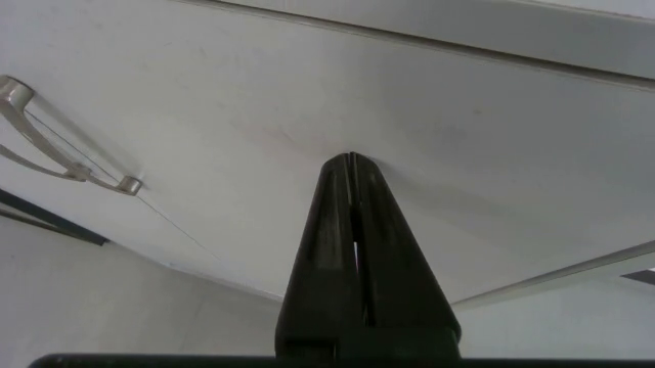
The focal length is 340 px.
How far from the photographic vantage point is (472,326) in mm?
757

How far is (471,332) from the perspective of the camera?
748 millimetres

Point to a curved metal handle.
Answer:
(42, 141)

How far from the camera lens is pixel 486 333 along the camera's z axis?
29.42 inches

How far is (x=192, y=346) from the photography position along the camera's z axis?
2.593 feet

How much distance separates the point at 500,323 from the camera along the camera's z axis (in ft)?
2.48

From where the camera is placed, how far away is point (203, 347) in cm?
78.9
